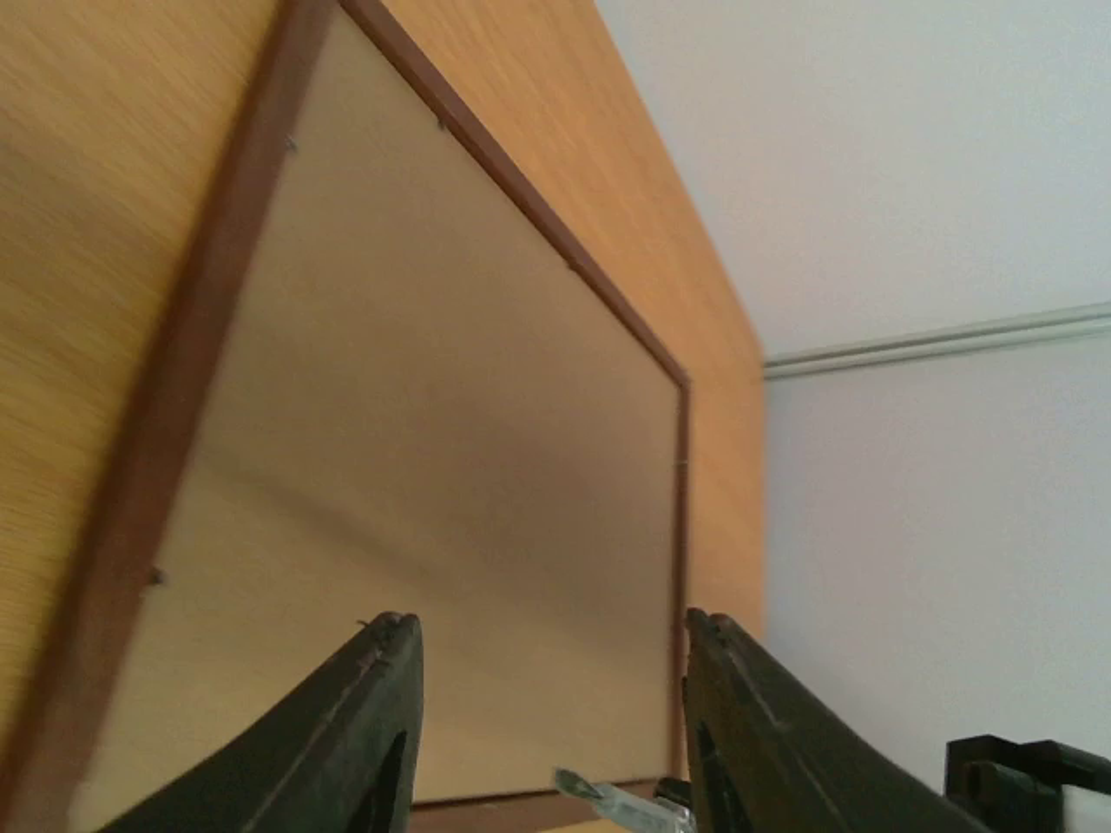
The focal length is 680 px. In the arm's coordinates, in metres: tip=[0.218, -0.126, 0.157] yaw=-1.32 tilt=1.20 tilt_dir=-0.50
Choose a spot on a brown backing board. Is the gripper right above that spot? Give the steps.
Brown backing board: pixel (56, 736)
Going straight down, the gripper lands at: (32, 629)
Offset right in the picture ~ 0.011 m
Offset up in the picture ~ -0.026 m
Picture right, in the arm's axes = (cos(yaw), sin(yaw)) = (cos(-1.32), sin(-1.32)) = (0.248, -0.969)
Picture up, in the arm's axes = (-sin(yaw), cos(yaw)) = (0.969, 0.248)
Move = offset right * picture right + offset up * picture up = 0.011 * (0.248, -0.969) + (-0.026) * (0.969, 0.248) = (-0.022, -0.017) m
New position = tip + move = (0.218, -0.126) + (-0.022, -0.017) = (0.196, -0.143) m
Length of the move = sqrt((-0.022)**2 + (-0.017)**2) = 0.028 m
Lined up (within 0.02 m)? 0.028 >= 0.02, so no
